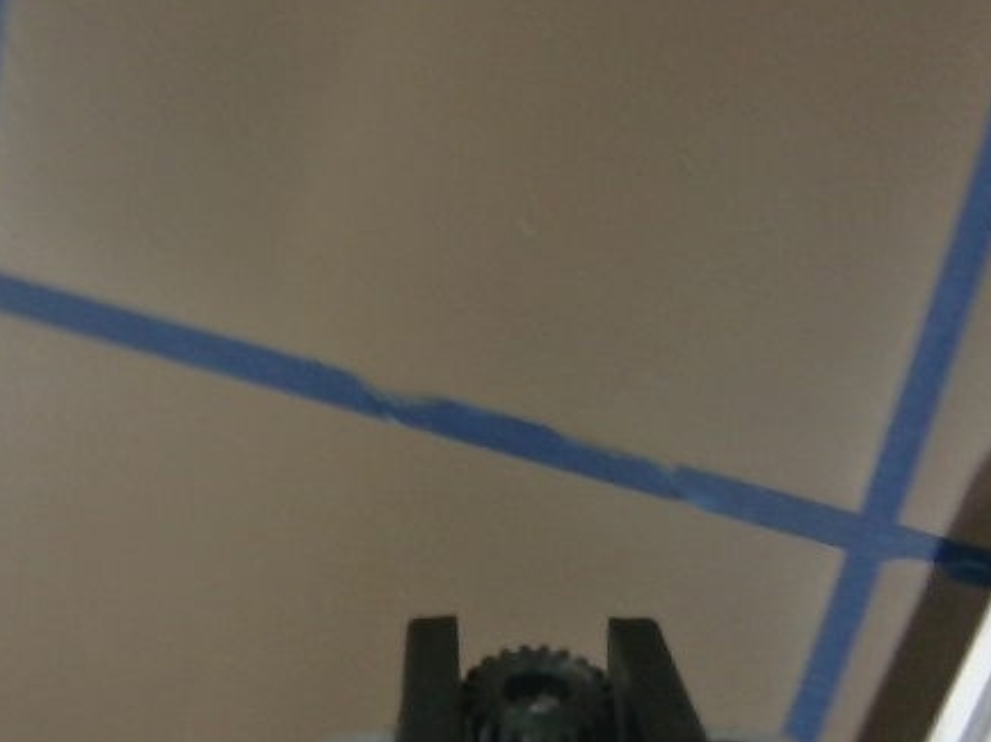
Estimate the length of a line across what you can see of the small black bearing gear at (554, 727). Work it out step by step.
True span ≈ 1.7 cm
Opposite edges: (464, 727), (610, 727)
Span in the image = 610 − 464 = 146 px
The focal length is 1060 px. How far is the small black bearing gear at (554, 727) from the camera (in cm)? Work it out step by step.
Depth = focal length × true span / span in the image = 1060 × 1.7 / 146 = 12.3 cm
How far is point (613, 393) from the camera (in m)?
0.264
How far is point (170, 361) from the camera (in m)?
0.269
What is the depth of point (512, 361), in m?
0.264
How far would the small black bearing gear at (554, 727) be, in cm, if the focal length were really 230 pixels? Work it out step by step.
Depth = focal length × true span / span in the image = 230 × 1.7 / 146 = 2.7 cm
